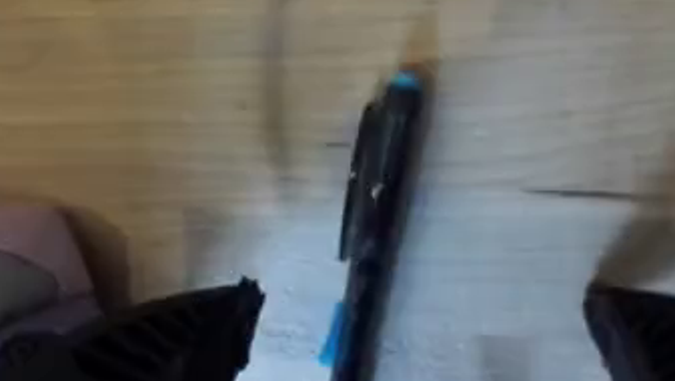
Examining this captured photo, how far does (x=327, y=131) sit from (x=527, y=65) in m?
0.058

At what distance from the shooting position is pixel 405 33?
195 mm

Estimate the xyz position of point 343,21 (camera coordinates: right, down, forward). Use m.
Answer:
(0.002, -0.045, 0.198)

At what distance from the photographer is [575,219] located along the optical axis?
195mm

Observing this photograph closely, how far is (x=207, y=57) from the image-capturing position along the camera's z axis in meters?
0.211

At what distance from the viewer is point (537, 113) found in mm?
191

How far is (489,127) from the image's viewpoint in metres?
0.195

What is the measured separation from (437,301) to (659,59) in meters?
0.090

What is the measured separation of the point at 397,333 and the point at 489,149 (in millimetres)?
63

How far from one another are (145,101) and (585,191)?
0.127m

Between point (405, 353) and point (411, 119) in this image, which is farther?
point (405, 353)

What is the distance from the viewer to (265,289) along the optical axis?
0.226 meters

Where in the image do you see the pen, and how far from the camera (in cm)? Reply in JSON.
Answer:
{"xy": [363, 267], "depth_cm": 20.7}

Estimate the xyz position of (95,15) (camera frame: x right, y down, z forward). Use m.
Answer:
(-0.067, -0.049, 0.217)

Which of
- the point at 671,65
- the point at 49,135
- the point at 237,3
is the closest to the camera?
the point at 671,65

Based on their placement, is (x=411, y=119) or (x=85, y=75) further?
(x=85, y=75)

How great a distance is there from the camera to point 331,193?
0.212 metres

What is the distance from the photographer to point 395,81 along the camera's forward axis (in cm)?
19.0
